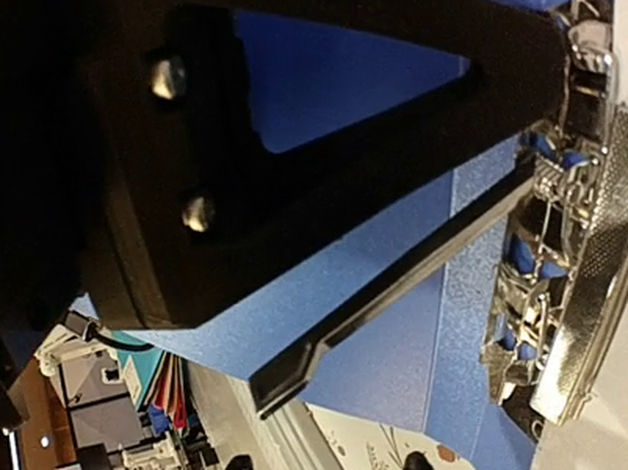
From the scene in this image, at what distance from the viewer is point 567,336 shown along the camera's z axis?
95 millimetres

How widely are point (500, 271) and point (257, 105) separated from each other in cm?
7.0

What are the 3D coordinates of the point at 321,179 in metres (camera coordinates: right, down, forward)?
(0.001, -0.009, 0.083)

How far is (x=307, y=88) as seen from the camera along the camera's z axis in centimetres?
12.2

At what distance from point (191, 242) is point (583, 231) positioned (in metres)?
0.07

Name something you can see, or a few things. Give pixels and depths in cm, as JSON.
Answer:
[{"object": "metal clip", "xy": [584, 253], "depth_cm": 8.7}]

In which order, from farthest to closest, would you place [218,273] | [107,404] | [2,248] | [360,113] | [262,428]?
[107,404]
[262,428]
[360,113]
[218,273]
[2,248]

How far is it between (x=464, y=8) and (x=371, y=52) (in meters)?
0.04

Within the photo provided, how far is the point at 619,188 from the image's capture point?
78 mm

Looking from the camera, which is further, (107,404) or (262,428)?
(107,404)

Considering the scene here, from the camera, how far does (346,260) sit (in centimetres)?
13.8

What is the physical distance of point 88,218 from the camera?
0.250 feet

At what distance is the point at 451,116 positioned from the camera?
80mm

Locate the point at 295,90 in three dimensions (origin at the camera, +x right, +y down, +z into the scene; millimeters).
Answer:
(-5, -34, 124)

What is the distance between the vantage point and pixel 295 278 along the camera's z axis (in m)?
0.15

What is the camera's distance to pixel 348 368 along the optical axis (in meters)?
0.16

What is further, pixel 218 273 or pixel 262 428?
pixel 262 428
